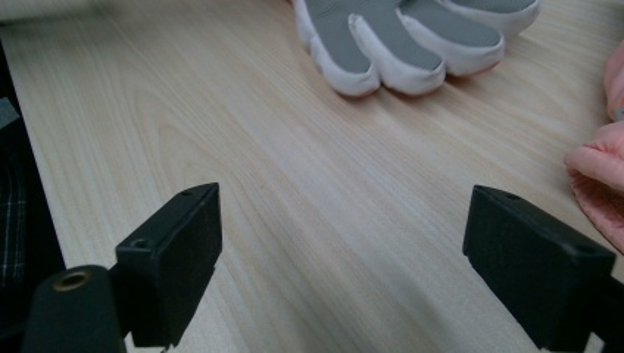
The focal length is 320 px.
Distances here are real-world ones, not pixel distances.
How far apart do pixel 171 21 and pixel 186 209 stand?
228mm

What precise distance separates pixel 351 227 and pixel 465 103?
0.098 m

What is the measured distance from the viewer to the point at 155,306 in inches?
2.48

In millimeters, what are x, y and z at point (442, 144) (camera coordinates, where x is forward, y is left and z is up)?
(162, -67, 17)

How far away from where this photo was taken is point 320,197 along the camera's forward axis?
0.498 feet

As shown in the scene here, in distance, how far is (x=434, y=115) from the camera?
0.566ft

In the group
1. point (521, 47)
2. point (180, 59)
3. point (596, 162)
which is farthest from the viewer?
point (180, 59)

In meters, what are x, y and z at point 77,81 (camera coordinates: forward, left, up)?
(0.217, 0.160, 0.066)

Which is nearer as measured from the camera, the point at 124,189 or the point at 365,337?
the point at 365,337

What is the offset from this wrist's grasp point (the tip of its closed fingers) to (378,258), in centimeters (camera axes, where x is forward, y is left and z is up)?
(2.2, -2.0, -2.6)

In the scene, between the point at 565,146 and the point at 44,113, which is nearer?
the point at 565,146

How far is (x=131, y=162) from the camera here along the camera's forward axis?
174mm

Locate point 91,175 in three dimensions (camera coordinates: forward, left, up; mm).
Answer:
(172, 118, 1)

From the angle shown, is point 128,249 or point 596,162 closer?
point 128,249

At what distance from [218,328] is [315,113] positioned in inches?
4.62

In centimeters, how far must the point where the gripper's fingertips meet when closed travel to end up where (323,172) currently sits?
4.8

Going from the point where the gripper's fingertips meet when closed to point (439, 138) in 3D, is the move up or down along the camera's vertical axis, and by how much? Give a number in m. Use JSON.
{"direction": "up", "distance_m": 0.028}

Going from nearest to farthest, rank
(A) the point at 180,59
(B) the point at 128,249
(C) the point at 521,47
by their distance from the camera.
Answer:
(B) the point at 128,249
(C) the point at 521,47
(A) the point at 180,59

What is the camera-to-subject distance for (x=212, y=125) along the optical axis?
0.602 ft

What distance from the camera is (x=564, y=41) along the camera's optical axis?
194mm

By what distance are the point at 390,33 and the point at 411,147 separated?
0.065 meters

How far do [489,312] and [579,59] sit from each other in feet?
0.535

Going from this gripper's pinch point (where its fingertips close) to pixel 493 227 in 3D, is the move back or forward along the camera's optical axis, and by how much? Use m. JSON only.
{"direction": "back", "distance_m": 0.030}

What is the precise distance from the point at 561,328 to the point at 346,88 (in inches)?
5.35

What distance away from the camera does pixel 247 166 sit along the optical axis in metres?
0.166

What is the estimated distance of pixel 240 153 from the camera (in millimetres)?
171

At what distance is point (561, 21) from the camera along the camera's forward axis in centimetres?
20.5
